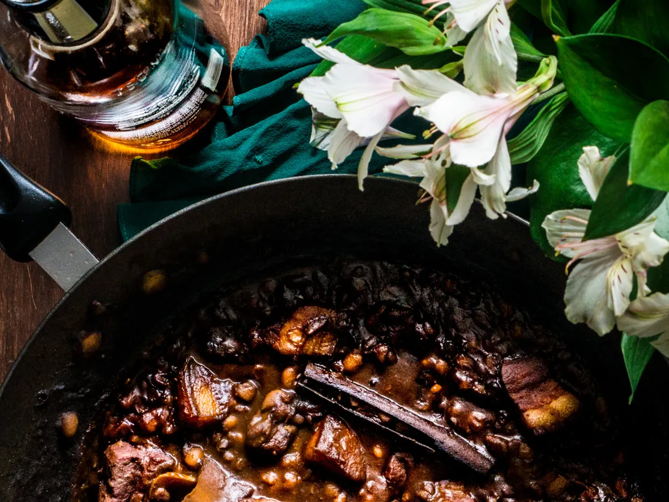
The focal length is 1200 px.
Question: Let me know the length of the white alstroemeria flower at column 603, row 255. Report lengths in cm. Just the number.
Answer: 5.5

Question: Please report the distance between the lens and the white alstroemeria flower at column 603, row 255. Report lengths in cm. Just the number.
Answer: 34.8

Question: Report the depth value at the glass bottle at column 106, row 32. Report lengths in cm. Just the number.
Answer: 44.2

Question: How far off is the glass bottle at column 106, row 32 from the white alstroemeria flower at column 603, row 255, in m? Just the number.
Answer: 0.209

